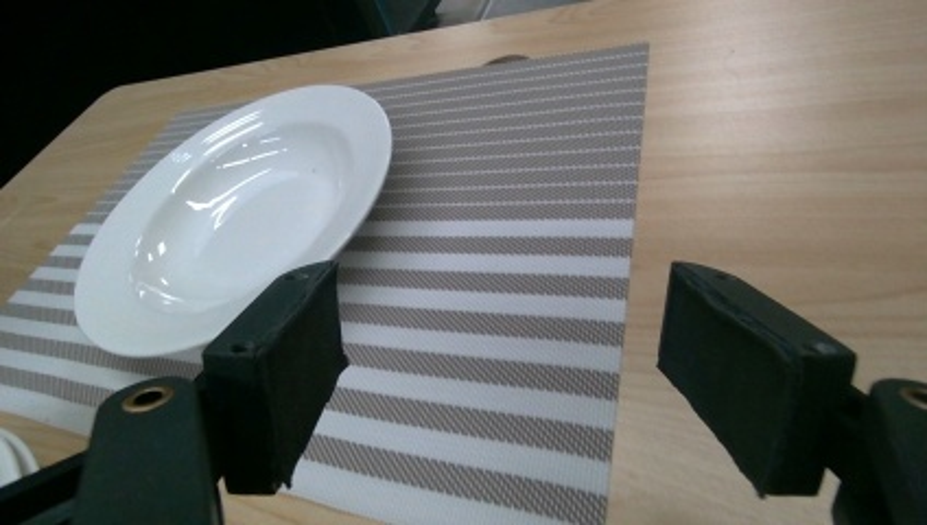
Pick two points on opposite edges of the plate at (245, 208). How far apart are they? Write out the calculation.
Physical span ≈ 20.6 cm
Opposite edges: (79, 322), (384, 113)
Span in the image = sqrt((384 - 79)^2 + (322 - 113)^2) = 370 px
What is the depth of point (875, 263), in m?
0.179
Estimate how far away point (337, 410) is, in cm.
21.9
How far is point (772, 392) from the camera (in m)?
0.067
